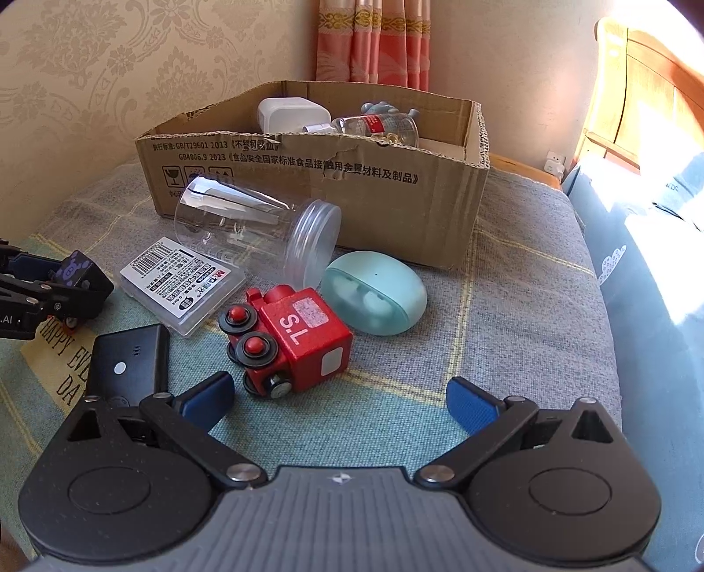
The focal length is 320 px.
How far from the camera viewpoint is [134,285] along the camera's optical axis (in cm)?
18.4

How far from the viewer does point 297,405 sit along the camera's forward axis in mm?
145

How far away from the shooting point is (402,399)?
0.149m

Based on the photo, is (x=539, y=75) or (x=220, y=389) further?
(x=539, y=75)

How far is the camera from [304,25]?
1.997ft

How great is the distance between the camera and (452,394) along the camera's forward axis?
0.419 ft

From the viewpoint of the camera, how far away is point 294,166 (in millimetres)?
178

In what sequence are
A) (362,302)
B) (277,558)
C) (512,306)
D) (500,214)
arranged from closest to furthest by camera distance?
(277,558) < (362,302) < (512,306) < (500,214)

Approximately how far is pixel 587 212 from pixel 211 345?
1102mm

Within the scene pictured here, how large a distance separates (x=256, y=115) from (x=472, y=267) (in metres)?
0.297

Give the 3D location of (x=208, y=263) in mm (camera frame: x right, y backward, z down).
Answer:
(-82, -194, -24)

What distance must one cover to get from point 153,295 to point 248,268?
0.062 meters

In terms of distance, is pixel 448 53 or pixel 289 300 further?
pixel 448 53

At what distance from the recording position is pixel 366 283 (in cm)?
17.0

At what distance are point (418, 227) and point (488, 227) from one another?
0.107 meters

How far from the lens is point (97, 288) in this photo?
0.169 m

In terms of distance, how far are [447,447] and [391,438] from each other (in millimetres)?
26

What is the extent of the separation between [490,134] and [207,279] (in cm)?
137.6

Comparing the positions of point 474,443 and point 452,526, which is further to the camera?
point 474,443

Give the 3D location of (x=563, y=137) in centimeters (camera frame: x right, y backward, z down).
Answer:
(93.9, -100.8, -68.9)

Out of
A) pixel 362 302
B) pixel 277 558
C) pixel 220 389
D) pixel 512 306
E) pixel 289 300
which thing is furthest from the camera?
pixel 512 306

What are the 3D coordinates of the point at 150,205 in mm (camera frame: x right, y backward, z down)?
(-179, -264, -91)

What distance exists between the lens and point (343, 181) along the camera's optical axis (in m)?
0.176
